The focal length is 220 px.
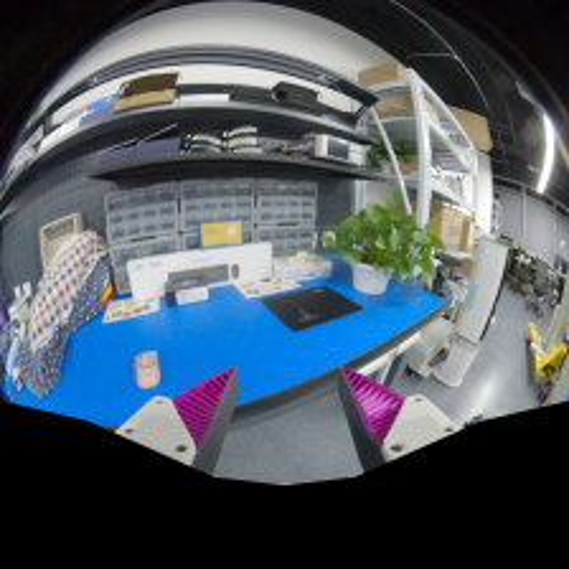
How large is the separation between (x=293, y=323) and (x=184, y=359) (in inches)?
11.36

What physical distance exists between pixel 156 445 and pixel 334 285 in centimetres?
79.6

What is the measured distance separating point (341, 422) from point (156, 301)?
1125 millimetres

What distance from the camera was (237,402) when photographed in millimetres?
328

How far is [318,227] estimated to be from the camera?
3.882 feet

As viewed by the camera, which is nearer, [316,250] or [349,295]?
[349,295]

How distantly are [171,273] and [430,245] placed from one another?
2.833 ft

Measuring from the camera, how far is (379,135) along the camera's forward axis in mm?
1022

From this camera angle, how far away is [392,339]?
1.684 feet

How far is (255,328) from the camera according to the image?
0.55m

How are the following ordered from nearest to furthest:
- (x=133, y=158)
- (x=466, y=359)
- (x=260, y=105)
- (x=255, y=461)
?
(x=133, y=158)
(x=260, y=105)
(x=255, y=461)
(x=466, y=359)

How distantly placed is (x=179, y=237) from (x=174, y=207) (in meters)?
0.11

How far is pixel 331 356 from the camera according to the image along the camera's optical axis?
449 millimetres

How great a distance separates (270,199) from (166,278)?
49.2 centimetres

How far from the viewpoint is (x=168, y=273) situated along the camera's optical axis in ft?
2.24

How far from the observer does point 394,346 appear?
1.770 feet

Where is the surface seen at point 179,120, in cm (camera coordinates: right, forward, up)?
(-44.1, 64.8, 67.8)

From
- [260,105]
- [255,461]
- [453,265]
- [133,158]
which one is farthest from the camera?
[255,461]

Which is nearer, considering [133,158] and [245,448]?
[133,158]

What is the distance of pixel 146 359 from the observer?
1.245ft

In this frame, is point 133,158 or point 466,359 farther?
point 466,359

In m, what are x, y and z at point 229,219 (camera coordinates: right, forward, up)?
(-0.206, 0.792, 0.240)

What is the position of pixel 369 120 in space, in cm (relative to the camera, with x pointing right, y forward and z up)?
(51.4, 99.9, 99.2)
